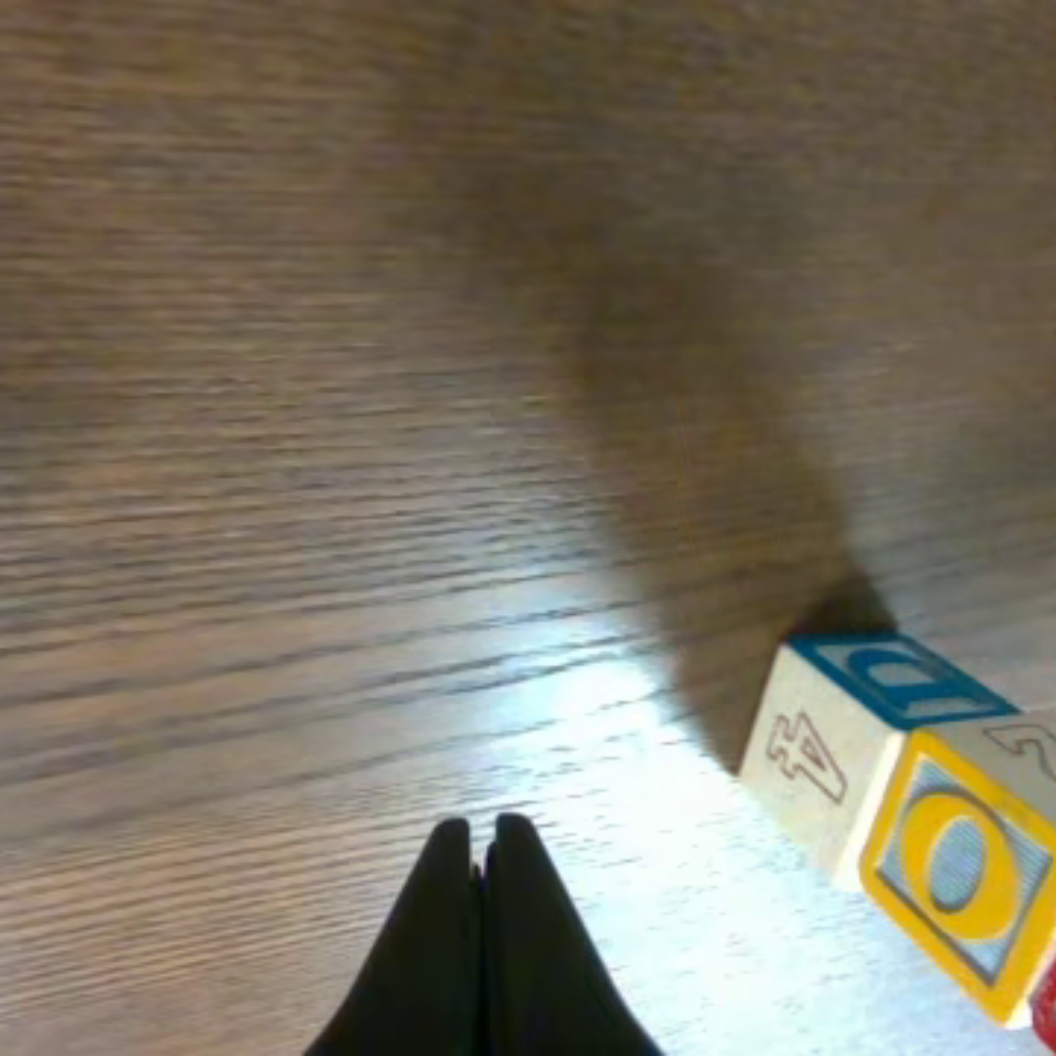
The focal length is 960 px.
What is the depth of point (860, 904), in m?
0.207
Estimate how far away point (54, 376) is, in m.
0.108
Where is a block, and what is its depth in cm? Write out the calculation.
Position in the image: (863, 687)
Endpoints: (777, 816), (925, 649)
Span in pixels = √((925 - 777)² + (816 - 649)²) = 223 px
True span ≈ 3.9 cm
Distance = focal length × true span / span in pixels = 960 × 3.9 / 223 = 16.8 cm
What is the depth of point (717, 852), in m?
0.182
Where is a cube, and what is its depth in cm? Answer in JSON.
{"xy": [1022, 796], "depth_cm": 12.6}
